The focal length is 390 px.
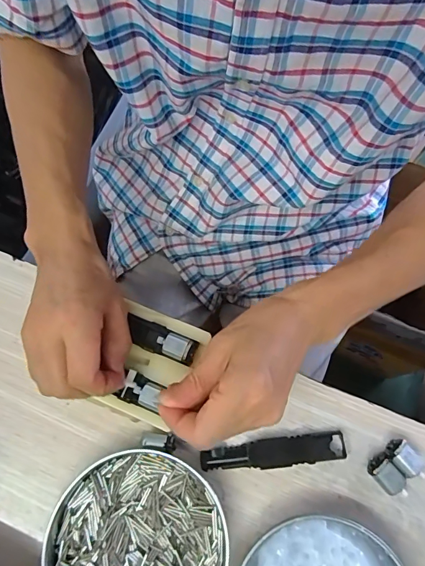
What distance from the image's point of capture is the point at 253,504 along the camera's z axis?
12.48 inches

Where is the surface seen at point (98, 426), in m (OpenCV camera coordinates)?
(-0.101, 0.127, 0.343)

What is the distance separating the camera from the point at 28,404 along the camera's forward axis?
0.351 meters

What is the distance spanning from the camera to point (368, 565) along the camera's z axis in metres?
0.284

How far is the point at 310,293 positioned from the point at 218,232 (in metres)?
0.183

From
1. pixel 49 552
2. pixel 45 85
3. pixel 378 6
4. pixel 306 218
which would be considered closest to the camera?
pixel 378 6

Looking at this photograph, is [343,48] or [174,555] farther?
[174,555]

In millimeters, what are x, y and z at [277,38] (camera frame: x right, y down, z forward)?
(40, -151, 238)

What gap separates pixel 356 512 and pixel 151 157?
15.84 inches

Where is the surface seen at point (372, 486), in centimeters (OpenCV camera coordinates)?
(13.1, 16.7, 31.7)

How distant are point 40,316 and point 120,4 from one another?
22.7 centimetres

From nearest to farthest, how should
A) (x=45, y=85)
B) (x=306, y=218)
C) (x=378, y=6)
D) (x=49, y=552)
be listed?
1. (x=378, y=6)
2. (x=49, y=552)
3. (x=45, y=85)
4. (x=306, y=218)

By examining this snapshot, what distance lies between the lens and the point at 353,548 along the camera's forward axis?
0.285 metres

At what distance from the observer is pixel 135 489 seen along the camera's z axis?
31.7 centimetres

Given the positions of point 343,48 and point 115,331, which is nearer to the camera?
point 343,48

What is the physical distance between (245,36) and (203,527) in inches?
13.68

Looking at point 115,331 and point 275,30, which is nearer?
point 275,30

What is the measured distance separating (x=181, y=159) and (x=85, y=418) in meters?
0.275

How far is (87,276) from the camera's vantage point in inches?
11.66

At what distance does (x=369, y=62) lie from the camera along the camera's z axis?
256 millimetres

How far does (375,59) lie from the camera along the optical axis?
254 mm

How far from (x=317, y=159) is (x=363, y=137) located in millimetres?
44

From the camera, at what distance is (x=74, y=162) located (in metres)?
0.347
